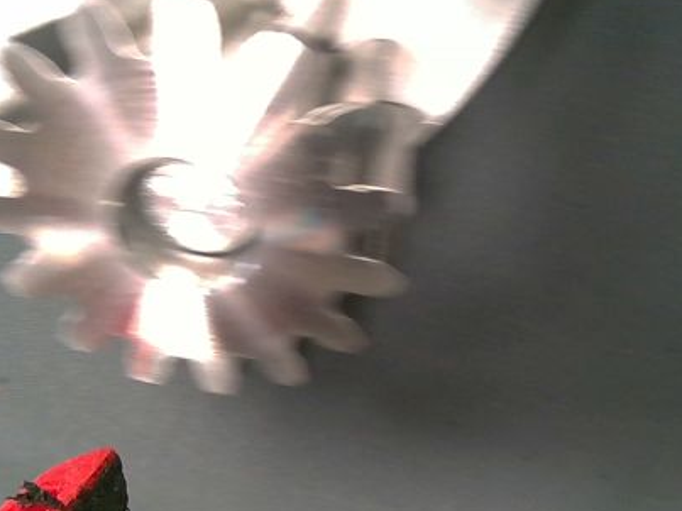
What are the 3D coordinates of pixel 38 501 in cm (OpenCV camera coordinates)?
(-3.7, 3.0, 7.9)

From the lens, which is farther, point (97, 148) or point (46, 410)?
point (46, 410)

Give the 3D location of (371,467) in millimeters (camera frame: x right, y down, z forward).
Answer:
(7, 48, 144)

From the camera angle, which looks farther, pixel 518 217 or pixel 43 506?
pixel 518 217

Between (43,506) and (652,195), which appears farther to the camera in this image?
(652,195)

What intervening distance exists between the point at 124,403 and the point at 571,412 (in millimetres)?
95

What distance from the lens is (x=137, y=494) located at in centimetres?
15.9

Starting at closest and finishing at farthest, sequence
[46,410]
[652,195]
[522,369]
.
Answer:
[652,195]
[522,369]
[46,410]

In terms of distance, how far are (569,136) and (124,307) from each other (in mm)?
74

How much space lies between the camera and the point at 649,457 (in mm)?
131

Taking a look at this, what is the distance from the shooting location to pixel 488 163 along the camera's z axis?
10.2 cm

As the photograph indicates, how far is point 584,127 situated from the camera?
3.84 inches

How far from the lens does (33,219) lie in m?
0.098

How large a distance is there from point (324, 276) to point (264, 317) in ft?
0.040

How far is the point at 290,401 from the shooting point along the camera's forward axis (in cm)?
13.6

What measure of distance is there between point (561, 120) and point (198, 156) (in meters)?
0.053

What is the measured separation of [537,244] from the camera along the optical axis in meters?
0.109

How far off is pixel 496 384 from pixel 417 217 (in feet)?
0.137

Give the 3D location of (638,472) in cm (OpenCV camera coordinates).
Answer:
(6.5, 4.7, 13.4)

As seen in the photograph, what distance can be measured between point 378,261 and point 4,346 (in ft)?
0.274

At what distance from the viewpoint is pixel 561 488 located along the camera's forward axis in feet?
0.461

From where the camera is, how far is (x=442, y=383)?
0.129m

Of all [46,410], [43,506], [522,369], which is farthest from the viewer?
[46,410]
